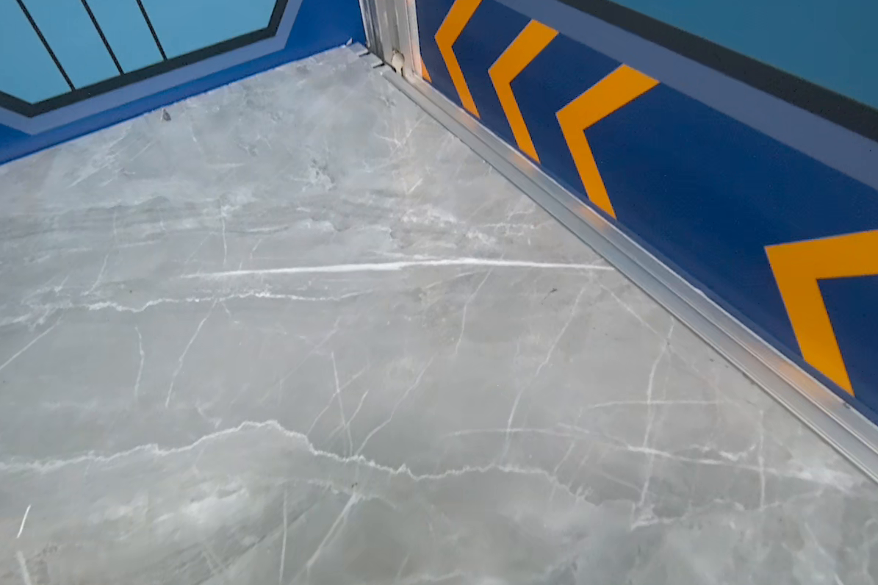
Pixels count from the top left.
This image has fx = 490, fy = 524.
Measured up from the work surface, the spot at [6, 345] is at 0.0 inches.
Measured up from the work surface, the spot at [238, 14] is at 1.2 inches.
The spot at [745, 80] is 2.6 inches above the work surface.
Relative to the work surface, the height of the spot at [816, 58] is 3.2 inches.
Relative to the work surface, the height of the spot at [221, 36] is 0.7 inches.
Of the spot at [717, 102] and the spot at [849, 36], the spot at [849, 36] is higher.
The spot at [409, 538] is 0.0 inches above the work surface.
